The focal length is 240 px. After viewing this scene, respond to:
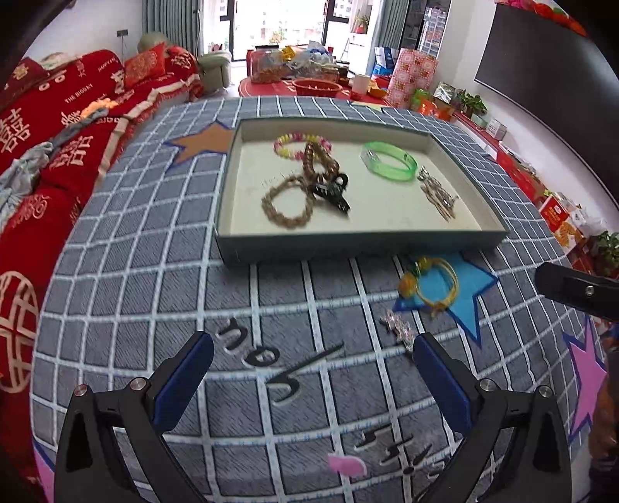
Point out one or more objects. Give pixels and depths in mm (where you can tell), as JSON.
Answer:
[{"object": "silver clip", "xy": [399, 329], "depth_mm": 154}, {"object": "red sofa", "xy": [47, 128]}, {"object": "green bangle", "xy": [389, 161]}, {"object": "grey checked rug", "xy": [155, 271], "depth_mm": 165}, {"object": "cluttered red table", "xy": [310, 77]}, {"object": "yellow cord bracelet", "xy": [433, 286]}]

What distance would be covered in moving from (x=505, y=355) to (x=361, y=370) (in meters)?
0.142

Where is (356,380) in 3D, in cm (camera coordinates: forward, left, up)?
(13.7, -2.8, -7.3)

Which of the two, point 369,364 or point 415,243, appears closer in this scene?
point 369,364

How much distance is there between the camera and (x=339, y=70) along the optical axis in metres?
0.967

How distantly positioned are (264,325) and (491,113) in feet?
8.609

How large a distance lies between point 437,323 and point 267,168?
0.227m

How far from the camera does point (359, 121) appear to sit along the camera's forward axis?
0.288 metres

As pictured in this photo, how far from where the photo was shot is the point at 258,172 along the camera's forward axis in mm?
242

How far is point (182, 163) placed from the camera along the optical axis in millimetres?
252

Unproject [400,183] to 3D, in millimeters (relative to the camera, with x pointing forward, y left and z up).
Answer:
(258, -104, 96)

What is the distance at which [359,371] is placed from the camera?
0.141 m

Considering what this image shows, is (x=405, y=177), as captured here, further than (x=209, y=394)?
Yes

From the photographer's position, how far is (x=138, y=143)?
0.939 feet

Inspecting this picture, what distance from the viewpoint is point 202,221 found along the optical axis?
0.199 meters

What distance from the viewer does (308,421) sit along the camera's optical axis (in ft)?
0.396

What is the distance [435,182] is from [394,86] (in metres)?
2.519

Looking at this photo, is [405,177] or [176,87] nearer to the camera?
[405,177]
